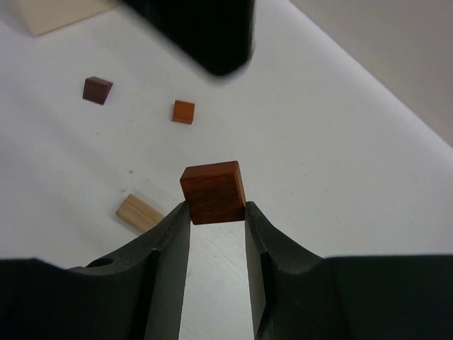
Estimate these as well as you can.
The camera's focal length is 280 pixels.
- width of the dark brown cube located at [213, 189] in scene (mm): 31
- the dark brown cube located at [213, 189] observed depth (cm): 14
